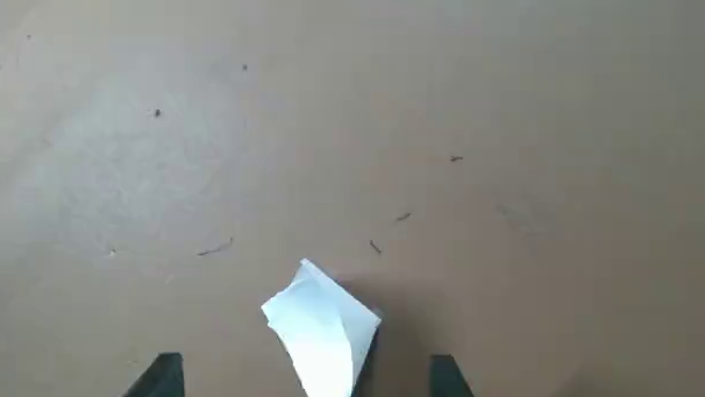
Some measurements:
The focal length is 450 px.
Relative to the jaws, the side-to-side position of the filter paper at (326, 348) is 0.005 m right.
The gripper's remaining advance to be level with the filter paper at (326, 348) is 0.029 m.
